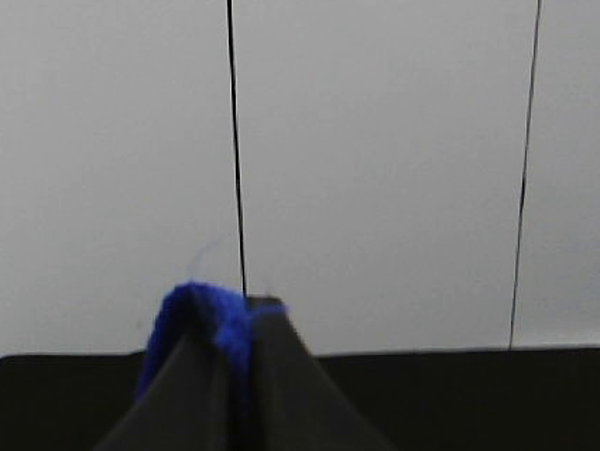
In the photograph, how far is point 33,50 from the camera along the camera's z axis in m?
0.848

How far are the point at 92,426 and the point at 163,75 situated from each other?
469 mm

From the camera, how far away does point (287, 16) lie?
0.870m

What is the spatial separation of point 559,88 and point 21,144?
719 millimetres

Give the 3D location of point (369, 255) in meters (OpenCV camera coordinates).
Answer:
(0.099, 0.042, 1.025)

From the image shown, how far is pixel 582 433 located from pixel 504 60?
48.1cm

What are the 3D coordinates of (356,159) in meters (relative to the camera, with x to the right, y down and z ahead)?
(0.077, -0.091, 0.962)

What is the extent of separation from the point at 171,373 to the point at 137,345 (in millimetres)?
1000

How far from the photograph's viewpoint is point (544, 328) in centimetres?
111.1

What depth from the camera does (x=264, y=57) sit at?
887 mm

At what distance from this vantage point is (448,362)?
3.535 ft

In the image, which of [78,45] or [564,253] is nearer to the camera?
[78,45]

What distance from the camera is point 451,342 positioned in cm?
110.5

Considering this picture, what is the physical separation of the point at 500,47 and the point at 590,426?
49.6 centimetres

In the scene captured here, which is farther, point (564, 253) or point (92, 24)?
point (564, 253)

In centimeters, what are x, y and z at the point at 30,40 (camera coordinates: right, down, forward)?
(-34.0, -23.3, 84.3)

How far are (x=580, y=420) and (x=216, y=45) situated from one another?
67.0 cm

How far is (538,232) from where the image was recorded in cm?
104.0

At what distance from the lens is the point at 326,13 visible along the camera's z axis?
87.5cm

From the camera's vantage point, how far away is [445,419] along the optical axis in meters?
0.966
